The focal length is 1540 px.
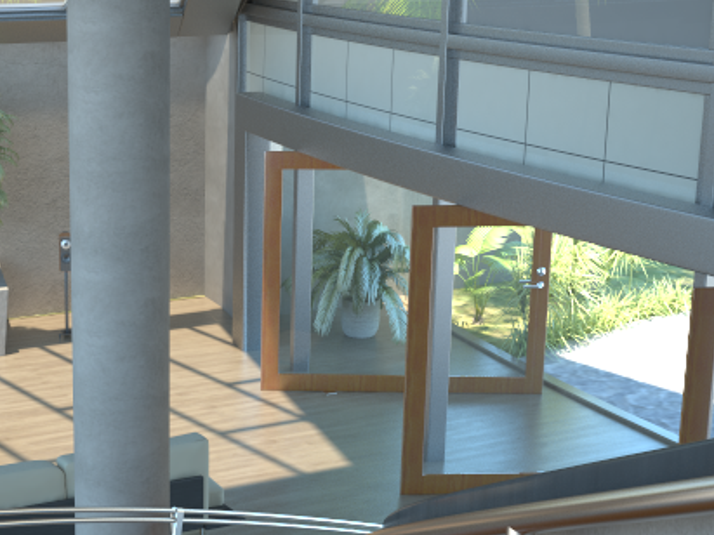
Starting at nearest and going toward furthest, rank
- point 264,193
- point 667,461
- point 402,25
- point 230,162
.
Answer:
point 667,461
point 402,25
point 264,193
point 230,162

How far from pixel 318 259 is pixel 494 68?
2901 mm

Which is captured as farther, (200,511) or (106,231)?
(200,511)

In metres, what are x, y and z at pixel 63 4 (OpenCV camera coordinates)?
(-2.49, -2.24, 12.96)

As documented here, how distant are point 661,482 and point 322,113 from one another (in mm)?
10374

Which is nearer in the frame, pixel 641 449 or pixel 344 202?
pixel 641 449

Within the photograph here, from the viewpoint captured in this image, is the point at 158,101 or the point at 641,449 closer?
the point at 158,101

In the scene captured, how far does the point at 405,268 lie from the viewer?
12.5 meters

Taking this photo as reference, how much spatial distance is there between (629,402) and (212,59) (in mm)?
6269

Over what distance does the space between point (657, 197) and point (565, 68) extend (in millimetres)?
1149

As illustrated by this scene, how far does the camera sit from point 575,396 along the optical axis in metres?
10.5

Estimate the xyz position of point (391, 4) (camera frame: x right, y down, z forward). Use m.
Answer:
(0.24, -1.88, 11.24)

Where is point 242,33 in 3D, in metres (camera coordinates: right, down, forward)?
(-1.06, -2.15, 14.26)

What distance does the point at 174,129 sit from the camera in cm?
1522

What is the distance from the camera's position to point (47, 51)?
14311 millimetres

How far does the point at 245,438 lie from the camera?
451 inches

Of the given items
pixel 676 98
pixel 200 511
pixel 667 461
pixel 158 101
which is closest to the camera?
pixel 667 461

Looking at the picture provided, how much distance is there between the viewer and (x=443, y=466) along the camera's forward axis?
10.5 meters

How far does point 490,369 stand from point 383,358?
7.89 ft

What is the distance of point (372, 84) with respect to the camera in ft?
38.0

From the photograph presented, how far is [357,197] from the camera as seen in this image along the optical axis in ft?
40.6

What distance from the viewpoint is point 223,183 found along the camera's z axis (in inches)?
592

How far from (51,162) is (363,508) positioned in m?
5.86
